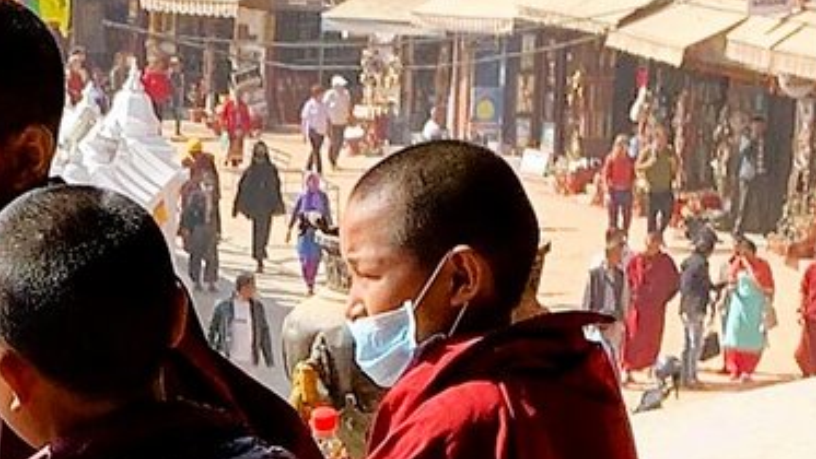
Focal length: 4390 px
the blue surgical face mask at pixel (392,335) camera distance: 3.9 metres.
